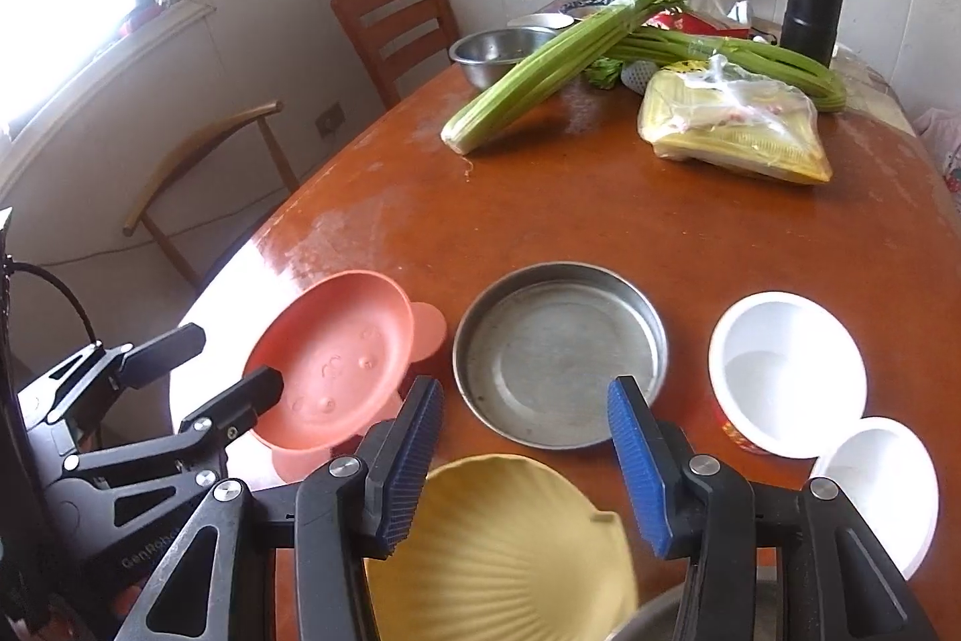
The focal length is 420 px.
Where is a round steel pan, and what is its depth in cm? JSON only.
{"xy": [560, 350], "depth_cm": 28.1}
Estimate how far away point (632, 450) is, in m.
0.091
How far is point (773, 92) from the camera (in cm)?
39.2
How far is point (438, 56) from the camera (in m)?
1.232
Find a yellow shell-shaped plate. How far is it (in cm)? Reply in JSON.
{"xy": [497, 572], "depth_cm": 18.1}
